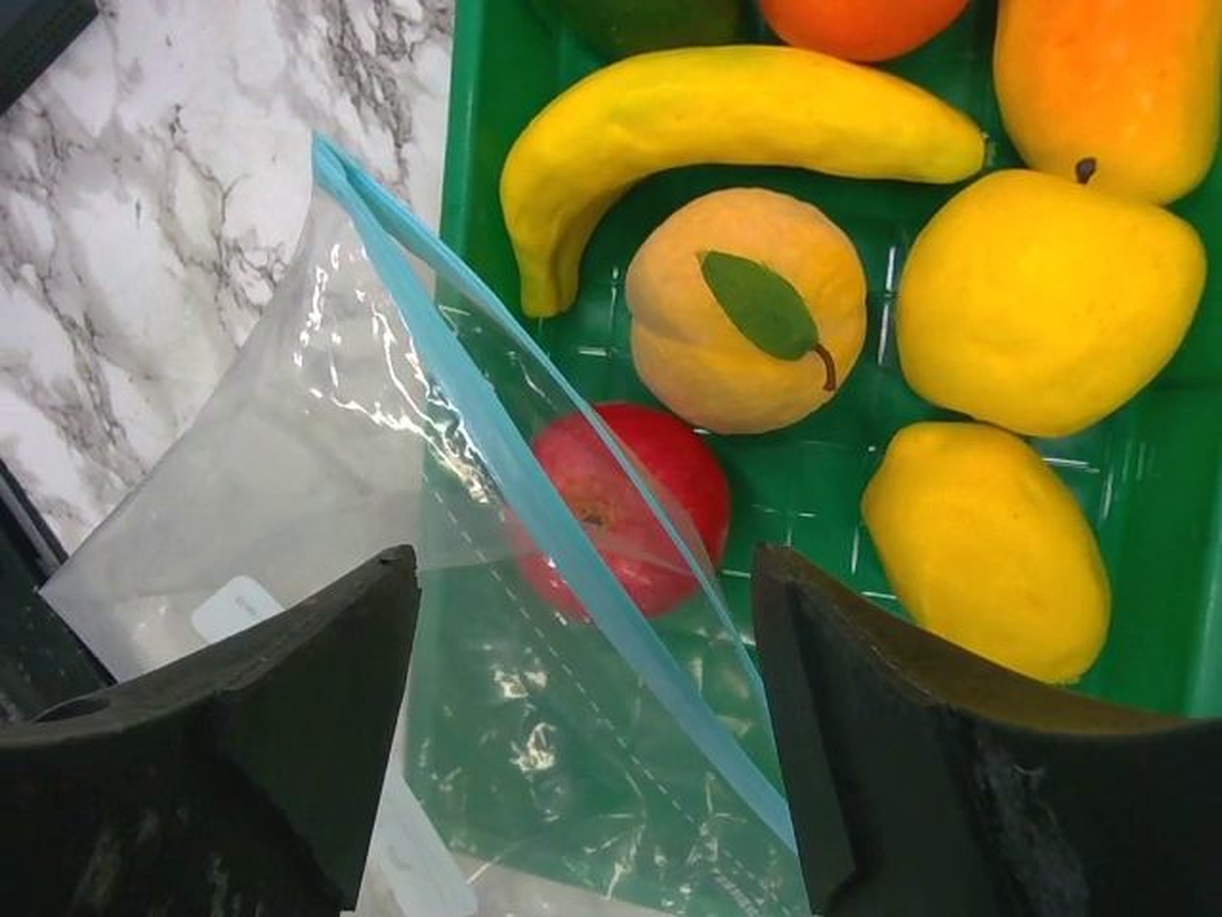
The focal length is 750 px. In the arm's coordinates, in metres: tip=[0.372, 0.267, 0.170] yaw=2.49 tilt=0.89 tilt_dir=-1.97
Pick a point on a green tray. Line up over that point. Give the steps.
Green tray: pixel (1142, 476)
Where the gripper would land: (680, 522)
Error right in the image ≈ 0.137 m
Error up in the image ≈ 0.013 m
Image right, in the arm's axes = (cos(yaw), sin(yaw)) = (cos(2.49), sin(2.49)) = (-0.795, 0.606)
Image up, in the arm's axes = (-sin(yaw), cos(yaw)) = (-0.606, -0.795)
Move = error right × image right + error up × image up = 0.137 × (-0.795, 0.606) + 0.013 × (-0.606, -0.795) = (-0.117, 0.073) m
New position = tip + move = (0.372, 0.267) + (-0.117, 0.073) = (0.255, 0.340) m
Distance to move = √((-0.117)² + 0.073²) = 0.138 m
Lined up before the move (within 0.02 m)? 0.138 ≥ 0.02, so no
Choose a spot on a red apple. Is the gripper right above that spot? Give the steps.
Red apple: pixel (676, 459)
Where the gripper would land: (680, 522)
Error right in the image ≈ -0.002 m
Error up in the image ≈ 0.020 m
Image right, in the arm's axes = (cos(yaw), sin(yaw)) = (cos(2.49), sin(2.49)) = (-0.795, 0.606)
Image up, in the arm's axes = (-sin(yaw), cos(yaw)) = (-0.606, -0.795)
Move = error right × image right + error up × image up = -0.002 × (-0.795, 0.606) + 0.020 × (-0.606, -0.795) = (-0.011, -0.017) m
New position = tip + move = (0.372, 0.267) + (-0.011, -0.017) = (0.361, 0.250) m
Distance to move = √((-0.011)² + (-0.017)²) = 0.02025 m
Lined up (within 0.02 m)? 0.02025 ≥ 0.02, so no
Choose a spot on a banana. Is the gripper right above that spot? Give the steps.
Banana: pixel (736, 104)
Where the gripper would land: (680, 522)
Error right in the image ≈ 0.019 m
Error up in the image ≈ 0.124 m
Image right, in the arm's axes = (cos(yaw), sin(yaw)) = (cos(2.49), sin(2.49)) = (-0.795, 0.606)
Image up, in the arm's axes = (-sin(yaw), cos(yaw)) = (-0.606, -0.795)
Move = error right × image right + error up × image up = 0.019 × (-0.795, 0.606) + 0.124 × (-0.606, -0.795) = (-0.090, -0.087) m
New position = tip + move = (0.372, 0.267) + (-0.090, -0.087) = (0.282, 0.180) m
Distance to move = √((-0.090)² + (-0.087)²) = 0.125 m
Lined up (within 0.02 m)? 0.125 ≥ 0.02, so no
